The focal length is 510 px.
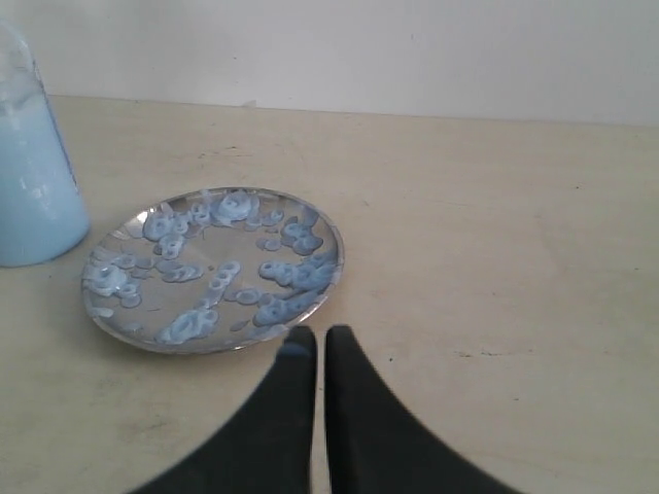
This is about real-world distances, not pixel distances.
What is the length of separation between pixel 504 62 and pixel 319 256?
14.69 inches

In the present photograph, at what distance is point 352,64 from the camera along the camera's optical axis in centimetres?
63.6

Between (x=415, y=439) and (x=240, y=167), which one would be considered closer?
(x=415, y=439)

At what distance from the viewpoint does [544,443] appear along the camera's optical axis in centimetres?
27.7

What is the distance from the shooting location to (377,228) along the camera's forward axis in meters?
0.448

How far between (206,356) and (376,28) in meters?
0.446

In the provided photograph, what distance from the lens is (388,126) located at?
0.636m

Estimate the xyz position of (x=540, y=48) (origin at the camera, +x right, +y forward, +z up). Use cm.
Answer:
(24.5, 59.2, 20.8)

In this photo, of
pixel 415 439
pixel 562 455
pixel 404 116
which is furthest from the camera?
pixel 404 116

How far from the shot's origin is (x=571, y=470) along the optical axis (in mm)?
263

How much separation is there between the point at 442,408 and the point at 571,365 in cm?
9.2

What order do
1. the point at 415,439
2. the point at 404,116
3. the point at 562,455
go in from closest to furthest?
1. the point at 415,439
2. the point at 562,455
3. the point at 404,116

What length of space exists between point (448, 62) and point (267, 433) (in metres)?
0.611

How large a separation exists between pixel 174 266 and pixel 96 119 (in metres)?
0.356

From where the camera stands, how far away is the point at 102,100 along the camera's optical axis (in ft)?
2.362

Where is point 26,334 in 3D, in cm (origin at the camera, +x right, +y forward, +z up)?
(-20.4, 34.7, -7.2)

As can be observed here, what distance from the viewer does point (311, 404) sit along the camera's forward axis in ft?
0.282

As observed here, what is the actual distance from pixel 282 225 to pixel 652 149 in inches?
17.07

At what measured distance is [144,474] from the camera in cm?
26.4

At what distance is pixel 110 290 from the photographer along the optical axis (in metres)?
0.372

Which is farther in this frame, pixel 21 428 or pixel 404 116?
pixel 404 116

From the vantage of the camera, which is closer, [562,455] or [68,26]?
[562,455]

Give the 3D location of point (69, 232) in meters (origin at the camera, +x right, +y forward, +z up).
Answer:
(-0.213, 0.421, -0.003)
